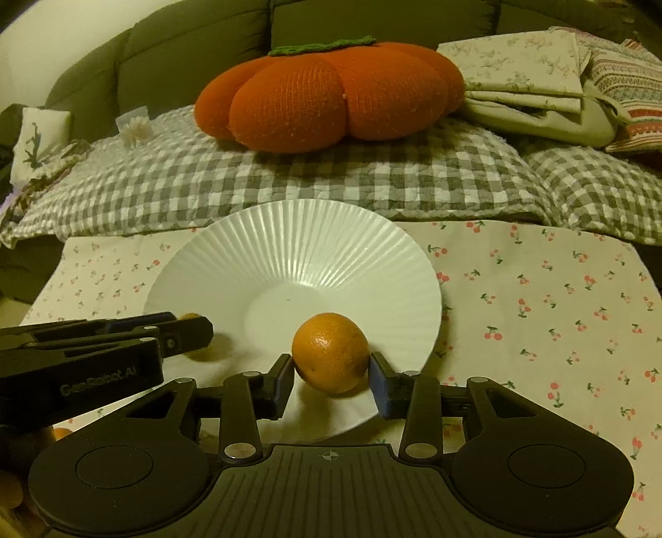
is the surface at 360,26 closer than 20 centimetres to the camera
no
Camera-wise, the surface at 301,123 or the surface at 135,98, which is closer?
the surface at 301,123
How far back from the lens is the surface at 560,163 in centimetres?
31.9 centimetres
